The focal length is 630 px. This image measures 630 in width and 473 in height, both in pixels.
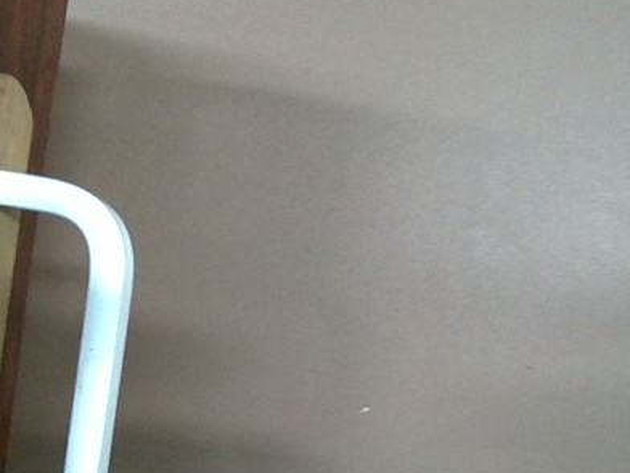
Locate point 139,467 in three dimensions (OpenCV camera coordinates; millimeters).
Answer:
(-81, 106, 275)

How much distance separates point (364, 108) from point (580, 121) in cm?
9.9

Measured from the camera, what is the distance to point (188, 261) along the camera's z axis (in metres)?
0.28

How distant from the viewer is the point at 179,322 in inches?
11.03

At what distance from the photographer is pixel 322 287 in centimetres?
28.3

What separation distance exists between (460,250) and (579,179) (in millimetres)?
63

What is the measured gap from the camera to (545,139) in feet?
0.96

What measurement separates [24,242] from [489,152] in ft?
0.68

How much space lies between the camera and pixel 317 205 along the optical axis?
0.939ft

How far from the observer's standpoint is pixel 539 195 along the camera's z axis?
29.0 cm

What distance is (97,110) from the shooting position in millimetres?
287

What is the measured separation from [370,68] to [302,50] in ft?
0.10

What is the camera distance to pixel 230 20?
11.48 inches

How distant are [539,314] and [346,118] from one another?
0.12 meters

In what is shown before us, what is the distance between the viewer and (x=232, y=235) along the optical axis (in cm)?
28.4

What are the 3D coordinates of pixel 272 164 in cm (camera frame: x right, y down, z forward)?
(-2.0, -3.2, 28.7)

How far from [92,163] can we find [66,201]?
0.16 meters

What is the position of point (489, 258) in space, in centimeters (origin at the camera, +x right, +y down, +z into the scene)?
(7.9, 1.0, 28.7)
